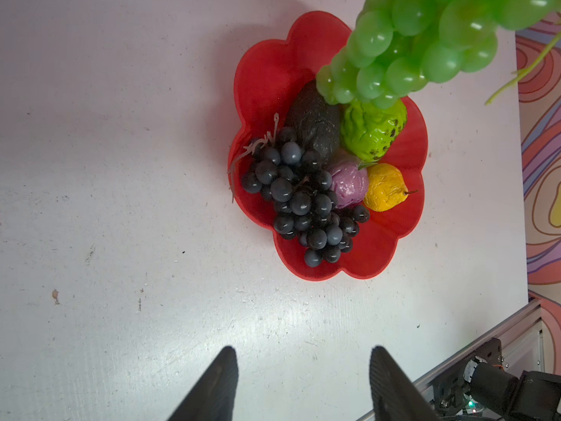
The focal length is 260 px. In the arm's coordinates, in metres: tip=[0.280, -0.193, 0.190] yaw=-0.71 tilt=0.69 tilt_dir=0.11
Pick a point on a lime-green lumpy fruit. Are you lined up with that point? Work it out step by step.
Lime-green lumpy fruit: at (371, 125)
Going straight down, the gripper lands at: (208, 275)
Offset right in the image: about 0.146 m
Offset up in the image: about 0.139 m
Image right, in the arm's axes = (cos(yaw), sin(yaw)) = (cos(-0.71), sin(-0.71)) = (0.758, -0.652)
Image up, in the arm's axes = (-sin(yaw), cos(yaw)) = (0.652, 0.758)
Move = offset right * image right + offset up * image up = 0.146 * (0.758, -0.652) + 0.139 * (0.652, 0.758) = (0.201, 0.010) m
Target = tip + move = (0.280, -0.193) + (0.201, 0.010) = (0.481, -0.183) m
Distance to move = sqrt(0.201^2 + 0.010^2) = 0.201 m
Lined up (within 0.02 m)? 0.201 >= 0.02, so no
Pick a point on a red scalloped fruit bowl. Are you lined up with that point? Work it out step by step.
Red scalloped fruit bowl: at (278, 64)
Going straight down, the gripper lands at: (208, 275)
Offset right in the image: about 0.056 m
Offset up in the image: about 0.188 m
Image right, in the arm's axes = (cos(yaw), sin(yaw)) = (cos(-0.71), sin(-0.71)) = (0.758, -0.652)
Image up, in the arm's axes = (-sin(yaw), cos(yaw)) = (0.652, 0.758)
Move = offset right * image right + offset up * image up = 0.056 * (0.758, -0.652) + 0.188 * (0.652, 0.758) = (0.165, 0.106) m
Target = tip + move = (0.280, -0.193) + (0.165, 0.106) = (0.445, -0.087) m
Distance to move = sqrt(0.165^2 + 0.106^2) = 0.196 m
Lined up (within 0.02 m)? 0.196 >= 0.02, so no
